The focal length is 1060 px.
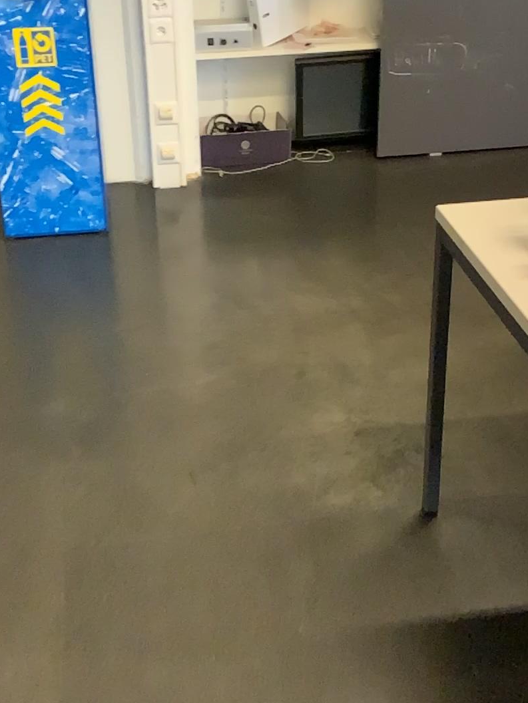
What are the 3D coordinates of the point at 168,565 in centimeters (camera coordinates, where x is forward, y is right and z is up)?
(228, -20, -45)

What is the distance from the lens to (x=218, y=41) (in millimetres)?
4244

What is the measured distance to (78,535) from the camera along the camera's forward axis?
237 centimetres

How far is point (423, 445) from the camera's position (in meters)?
2.30

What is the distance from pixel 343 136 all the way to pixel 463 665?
9.48 ft

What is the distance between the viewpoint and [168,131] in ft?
13.6

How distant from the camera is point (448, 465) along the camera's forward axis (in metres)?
2.54

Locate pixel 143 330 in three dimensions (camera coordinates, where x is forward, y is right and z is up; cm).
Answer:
(315, -36, 6)

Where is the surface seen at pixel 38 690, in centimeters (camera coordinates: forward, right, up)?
(200, -41, -61)

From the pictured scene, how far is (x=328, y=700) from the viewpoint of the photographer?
1967 millimetres

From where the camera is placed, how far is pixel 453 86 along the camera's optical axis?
13.9ft

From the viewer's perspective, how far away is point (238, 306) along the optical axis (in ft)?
10.7

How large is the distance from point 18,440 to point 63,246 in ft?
3.86

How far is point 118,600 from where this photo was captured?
2.20 meters
